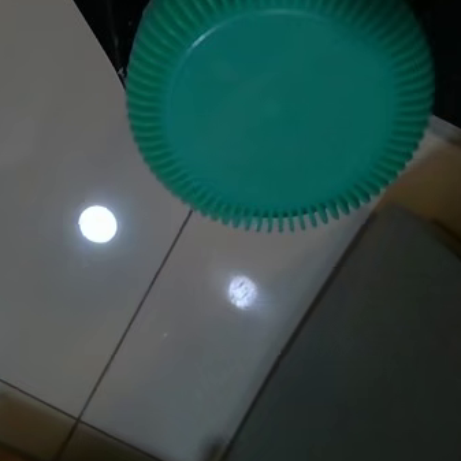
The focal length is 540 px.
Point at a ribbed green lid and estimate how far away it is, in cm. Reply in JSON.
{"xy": [281, 80], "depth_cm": 6.2}
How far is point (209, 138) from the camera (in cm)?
6.6
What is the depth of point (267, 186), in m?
0.07
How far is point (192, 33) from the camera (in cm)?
6.1
